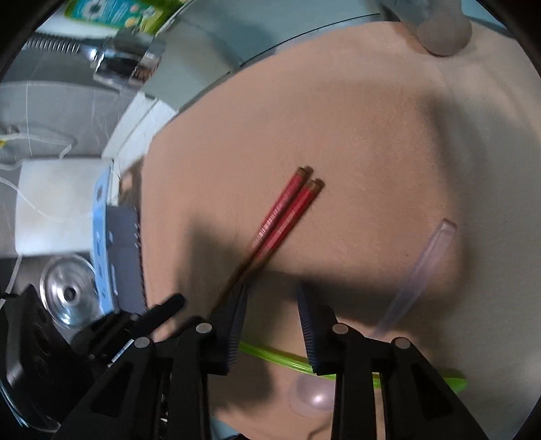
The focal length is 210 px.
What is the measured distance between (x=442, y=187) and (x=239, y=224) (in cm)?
13.0

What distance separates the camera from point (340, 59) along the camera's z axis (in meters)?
0.095

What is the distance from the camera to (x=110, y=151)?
44.0cm

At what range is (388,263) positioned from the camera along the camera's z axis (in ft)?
0.305

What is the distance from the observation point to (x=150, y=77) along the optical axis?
0.571 ft

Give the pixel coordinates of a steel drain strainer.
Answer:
[68,294]

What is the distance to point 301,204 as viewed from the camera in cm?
11.6

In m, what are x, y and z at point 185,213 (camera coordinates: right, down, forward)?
(-0.084, -0.020, 0.193)

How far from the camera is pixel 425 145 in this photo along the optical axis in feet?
0.252

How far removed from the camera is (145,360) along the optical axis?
0.054 meters

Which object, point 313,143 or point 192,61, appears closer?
point 313,143

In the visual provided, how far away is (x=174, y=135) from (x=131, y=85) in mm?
220

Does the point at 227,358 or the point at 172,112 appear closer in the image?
the point at 227,358

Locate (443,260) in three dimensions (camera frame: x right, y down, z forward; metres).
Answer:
(0.084, 0.013, 0.075)

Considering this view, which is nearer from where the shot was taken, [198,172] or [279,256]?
[279,256]

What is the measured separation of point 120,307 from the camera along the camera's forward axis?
0.269 m

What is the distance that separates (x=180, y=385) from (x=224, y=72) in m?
0.282

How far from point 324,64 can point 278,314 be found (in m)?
0.172
